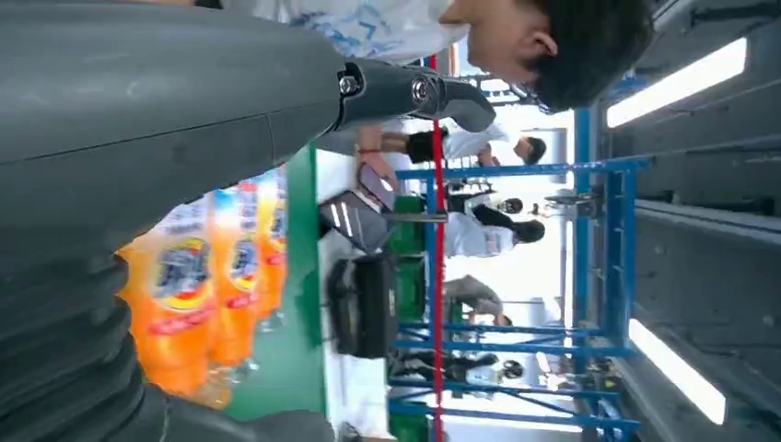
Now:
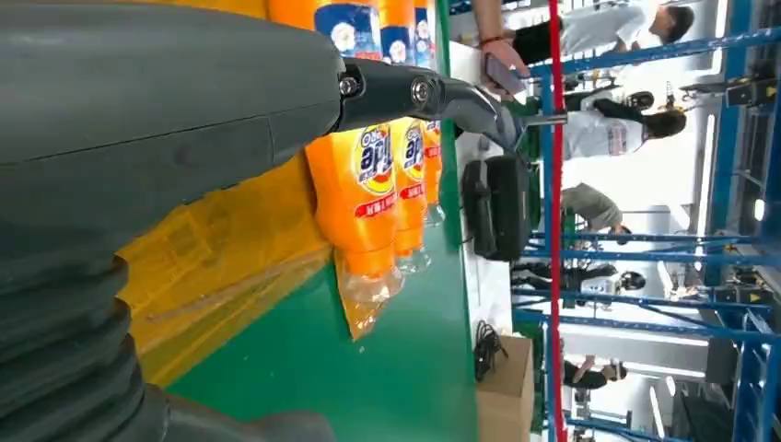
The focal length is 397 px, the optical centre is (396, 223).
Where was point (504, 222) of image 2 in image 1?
[368, 320]
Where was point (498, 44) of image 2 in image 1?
[374, 156]
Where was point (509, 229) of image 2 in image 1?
[374, 328]
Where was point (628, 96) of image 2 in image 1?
[503, 201]
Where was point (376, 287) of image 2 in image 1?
hidden
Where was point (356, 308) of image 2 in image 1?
hidden
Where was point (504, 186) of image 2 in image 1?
[370, 285]
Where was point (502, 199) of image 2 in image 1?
[367, 297]
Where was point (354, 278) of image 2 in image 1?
hidden
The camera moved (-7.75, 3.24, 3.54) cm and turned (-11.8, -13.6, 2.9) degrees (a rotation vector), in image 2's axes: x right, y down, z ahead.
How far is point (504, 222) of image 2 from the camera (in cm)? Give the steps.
In image 1: (368, 320)
Lens distortion: small
Without the rotation = (368, 320) rotated by (11.8, 13.6, -2.9) degrees = (465, 236)
Shift in x = 465 - 504 = -39 px
Pixels from centre = 465 - 396 = 69 px
Depth = (focal length * move right - pixels from centre * move ahead) / shift = (397 * (-7.75) - 69 * 3.54) / (-39) = (-3076.75 - 244.26) / (-39) = -3321.01 / (-39) = 85.2 cm
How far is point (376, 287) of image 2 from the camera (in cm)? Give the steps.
In image 1: hidden, so can't triangulate
Estimated depth ~ 41.9 cm
